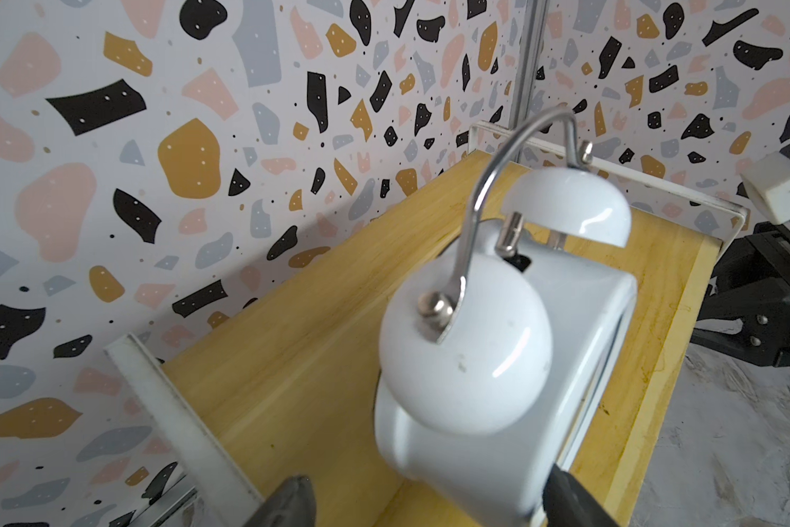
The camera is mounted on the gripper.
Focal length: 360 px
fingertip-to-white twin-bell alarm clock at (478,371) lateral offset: 0.8 centimeters to the right
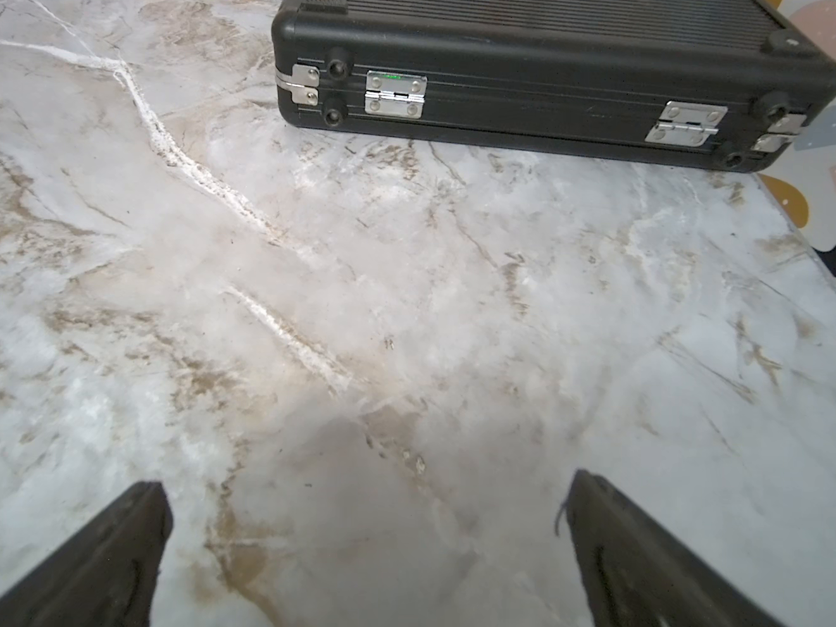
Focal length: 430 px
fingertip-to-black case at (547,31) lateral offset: 9.1 centimeters to the right
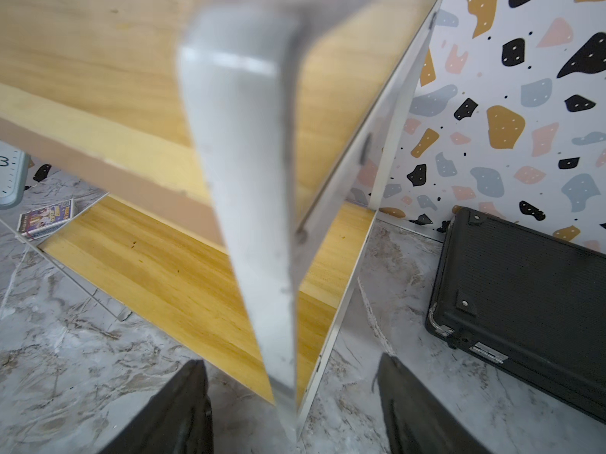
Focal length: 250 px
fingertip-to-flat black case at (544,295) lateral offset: 31.8 centimeters to the right
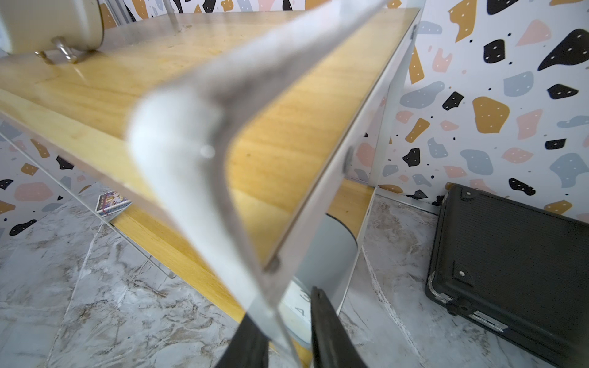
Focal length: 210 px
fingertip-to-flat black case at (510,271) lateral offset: 29.9 centimeters to the right
